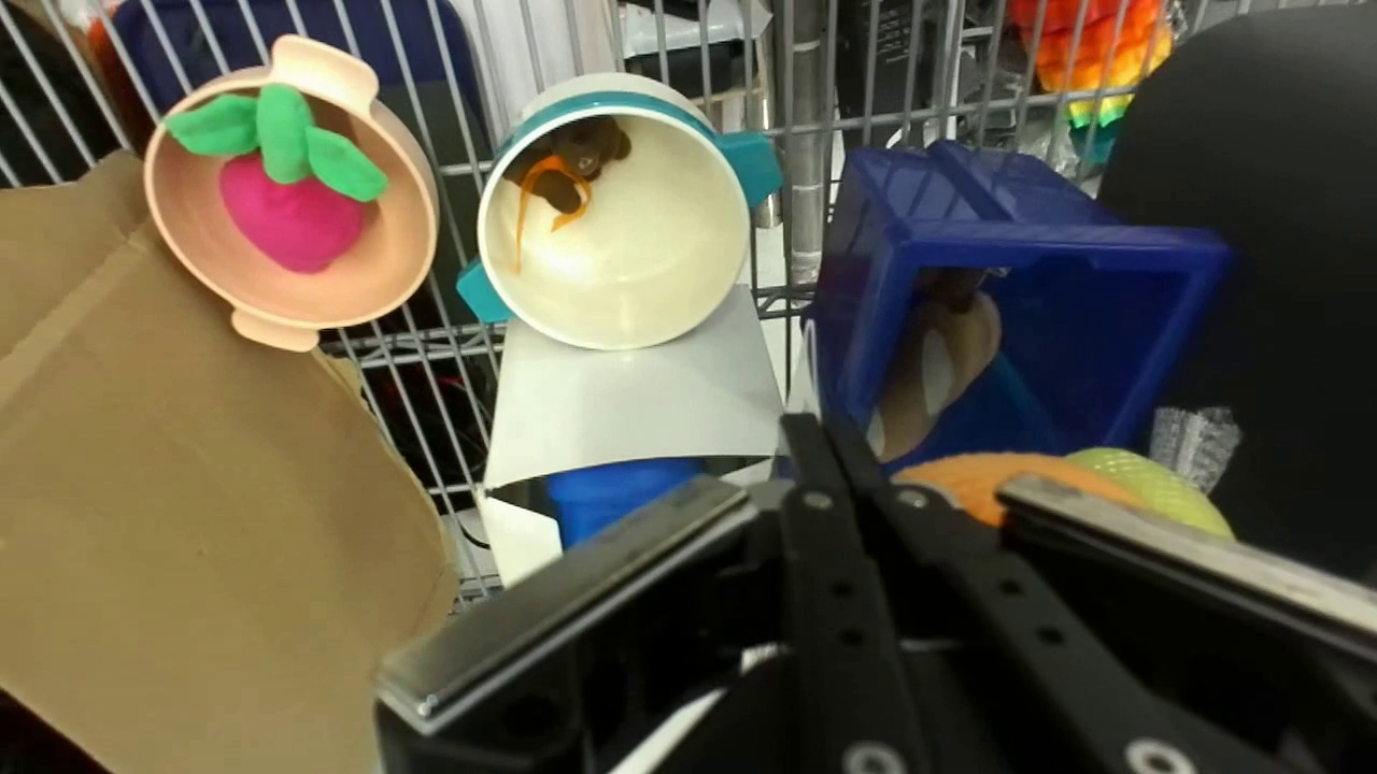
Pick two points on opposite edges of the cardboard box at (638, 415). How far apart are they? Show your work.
Physical span ≈ 14.1 cm
Edges: (489, 458), (773, 377)
Span in pixels = √((773 - 489)² + (458 - 377)²) = 295 px
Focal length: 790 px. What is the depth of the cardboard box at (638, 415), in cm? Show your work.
Distance from the camera = focal length × physical span / span in pixels = 790 × 14.1 / 295 = 37.8 cm
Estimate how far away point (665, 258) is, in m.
0.418
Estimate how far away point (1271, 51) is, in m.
0.342
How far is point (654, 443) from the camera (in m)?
0.353
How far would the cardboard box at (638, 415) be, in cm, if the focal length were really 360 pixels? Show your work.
Distance from the camera = focal length × physical span / span in pixels = 360 × 14.1 / 295 = 17.2 cm
